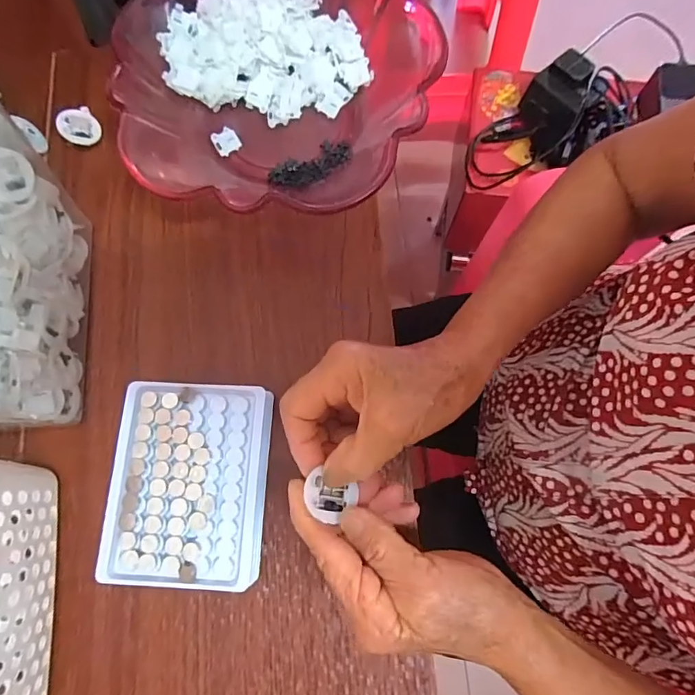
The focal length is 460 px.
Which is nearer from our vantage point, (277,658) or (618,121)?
(277,658)

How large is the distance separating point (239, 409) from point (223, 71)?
0.944 feet

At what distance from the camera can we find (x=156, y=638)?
308 mm

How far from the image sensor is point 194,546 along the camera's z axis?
0.294 meters

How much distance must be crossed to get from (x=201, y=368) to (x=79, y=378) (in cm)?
8.9

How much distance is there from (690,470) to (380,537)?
0.516 ft

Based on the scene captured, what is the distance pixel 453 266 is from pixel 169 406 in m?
0.542

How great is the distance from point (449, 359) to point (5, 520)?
0.272 m

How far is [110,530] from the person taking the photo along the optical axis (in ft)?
0.974

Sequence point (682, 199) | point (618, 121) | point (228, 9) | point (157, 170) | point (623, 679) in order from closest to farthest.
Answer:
1. point (623, 679)
2. point (682, 199)
3. point (157, 170)
4. point (228, 9)
5. point (618, 121)

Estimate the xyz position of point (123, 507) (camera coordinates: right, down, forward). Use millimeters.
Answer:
(-148, 106, 300)

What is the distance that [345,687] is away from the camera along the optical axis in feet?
0.983

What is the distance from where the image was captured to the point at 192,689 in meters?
0.299

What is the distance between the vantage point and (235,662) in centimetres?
30.4

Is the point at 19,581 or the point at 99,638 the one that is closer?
the point at 19,581

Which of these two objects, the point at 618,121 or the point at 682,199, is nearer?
the point at 682,199

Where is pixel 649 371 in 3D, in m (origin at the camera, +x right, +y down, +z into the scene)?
(0.157, 0.013, 0.246)

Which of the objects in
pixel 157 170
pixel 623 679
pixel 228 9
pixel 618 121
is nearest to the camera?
pixel 623 679

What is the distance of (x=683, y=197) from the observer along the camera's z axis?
0.956 feet

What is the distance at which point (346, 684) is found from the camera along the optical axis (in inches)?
11.81

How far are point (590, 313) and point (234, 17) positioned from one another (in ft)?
1.238

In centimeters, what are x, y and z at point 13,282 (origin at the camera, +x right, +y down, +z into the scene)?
(-20.5, -4.0, 28.0)

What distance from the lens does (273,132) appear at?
404 mm
